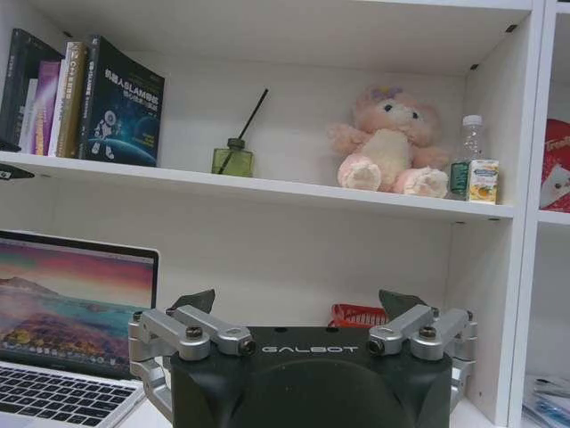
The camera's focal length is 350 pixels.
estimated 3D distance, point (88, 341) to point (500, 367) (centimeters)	63.9
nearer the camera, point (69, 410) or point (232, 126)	point (69, 410)
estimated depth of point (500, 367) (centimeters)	54.6
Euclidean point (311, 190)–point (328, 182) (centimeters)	23.2
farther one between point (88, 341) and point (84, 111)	point (84, 111)
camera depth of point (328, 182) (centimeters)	76.0
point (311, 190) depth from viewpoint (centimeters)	53.7
